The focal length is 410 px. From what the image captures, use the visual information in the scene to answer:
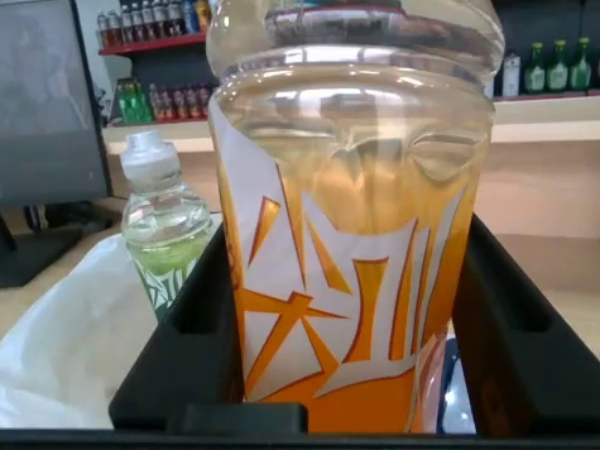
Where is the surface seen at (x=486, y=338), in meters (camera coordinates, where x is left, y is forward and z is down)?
(-0.037, 0.081, 0.023)

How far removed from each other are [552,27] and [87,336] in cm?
202.8

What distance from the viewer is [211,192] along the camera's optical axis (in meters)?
0.712

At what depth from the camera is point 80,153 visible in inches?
24.13

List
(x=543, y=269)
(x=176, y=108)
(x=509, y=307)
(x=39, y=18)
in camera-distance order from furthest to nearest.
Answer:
(x=176, y=108), (x=39, y=18), (x=543, y=269), (x=509, y=307)

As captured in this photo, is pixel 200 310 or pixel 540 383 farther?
pixel 200 310

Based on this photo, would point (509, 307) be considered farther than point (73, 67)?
No

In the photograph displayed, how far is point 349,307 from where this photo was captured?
8.0cm

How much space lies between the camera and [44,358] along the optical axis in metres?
0.317

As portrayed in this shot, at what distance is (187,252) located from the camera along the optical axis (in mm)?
308

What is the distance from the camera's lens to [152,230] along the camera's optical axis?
0.972 ft

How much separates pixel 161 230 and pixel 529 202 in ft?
1.538

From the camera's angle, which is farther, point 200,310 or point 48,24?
point 48,24

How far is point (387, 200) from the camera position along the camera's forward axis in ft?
0.250

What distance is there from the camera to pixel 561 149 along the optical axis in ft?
1.604

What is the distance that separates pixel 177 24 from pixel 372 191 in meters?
2.175

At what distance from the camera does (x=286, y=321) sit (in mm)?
82

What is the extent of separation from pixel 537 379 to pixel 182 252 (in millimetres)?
272

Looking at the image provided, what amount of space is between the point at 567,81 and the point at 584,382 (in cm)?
190.5

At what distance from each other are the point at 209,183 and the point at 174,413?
0.663 metres

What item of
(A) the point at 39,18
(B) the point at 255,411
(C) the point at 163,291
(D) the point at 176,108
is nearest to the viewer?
(B) the point at 255,411

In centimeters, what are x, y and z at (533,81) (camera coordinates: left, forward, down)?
(-93.6, 160.7, -57.5)

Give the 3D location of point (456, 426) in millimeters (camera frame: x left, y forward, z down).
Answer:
(-93, 241, 120)
